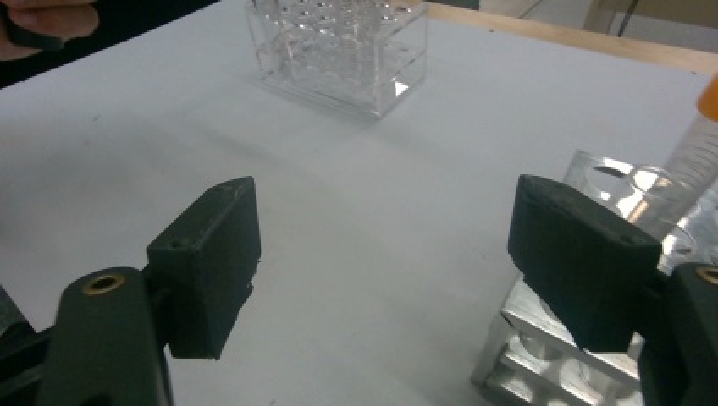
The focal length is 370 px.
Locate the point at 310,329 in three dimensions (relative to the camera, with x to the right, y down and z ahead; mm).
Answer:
(-26, 69, 202)

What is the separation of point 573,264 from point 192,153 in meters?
0.306

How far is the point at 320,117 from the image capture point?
1.112 ft

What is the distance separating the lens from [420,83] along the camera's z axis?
366 millimetres

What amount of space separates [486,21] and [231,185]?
1.710 feet

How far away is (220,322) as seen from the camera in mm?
76

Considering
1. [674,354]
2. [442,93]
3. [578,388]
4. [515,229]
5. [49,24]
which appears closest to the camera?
[674,354]

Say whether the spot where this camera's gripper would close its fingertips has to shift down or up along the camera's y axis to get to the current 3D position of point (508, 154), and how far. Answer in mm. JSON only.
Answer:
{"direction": "up", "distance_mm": 44}

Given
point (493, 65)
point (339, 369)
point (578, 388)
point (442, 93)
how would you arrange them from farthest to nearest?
point (493, 65)
point (442, 93)
point (339, 369)
point (578, 388)

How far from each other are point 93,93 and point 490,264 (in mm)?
431

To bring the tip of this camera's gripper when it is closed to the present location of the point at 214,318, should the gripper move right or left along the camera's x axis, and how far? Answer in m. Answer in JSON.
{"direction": "left", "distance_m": 0.038}

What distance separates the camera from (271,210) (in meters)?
0.263

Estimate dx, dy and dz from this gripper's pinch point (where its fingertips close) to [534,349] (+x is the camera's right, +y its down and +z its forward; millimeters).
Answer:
(59, 50, 29)

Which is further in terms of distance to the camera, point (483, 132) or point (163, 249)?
point (483, 132)

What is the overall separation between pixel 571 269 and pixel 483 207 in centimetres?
17.9

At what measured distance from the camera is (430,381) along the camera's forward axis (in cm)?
18.0

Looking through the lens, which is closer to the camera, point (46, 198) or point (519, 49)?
point (46, 198)

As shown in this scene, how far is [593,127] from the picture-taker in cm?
30.3

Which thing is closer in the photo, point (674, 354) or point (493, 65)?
point (674, 354)

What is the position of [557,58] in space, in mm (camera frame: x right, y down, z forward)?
(210, -152, 385)

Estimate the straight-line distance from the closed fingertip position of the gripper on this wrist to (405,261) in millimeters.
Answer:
121

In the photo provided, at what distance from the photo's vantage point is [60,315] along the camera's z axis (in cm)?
5.8

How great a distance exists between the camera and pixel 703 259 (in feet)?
0.432

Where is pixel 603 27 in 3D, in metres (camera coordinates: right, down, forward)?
(0.891, -0.637, 1.327)

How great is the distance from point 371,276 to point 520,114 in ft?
0.684

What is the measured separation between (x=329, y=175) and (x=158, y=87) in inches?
9.69

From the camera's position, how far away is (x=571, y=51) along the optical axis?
1.285 ft
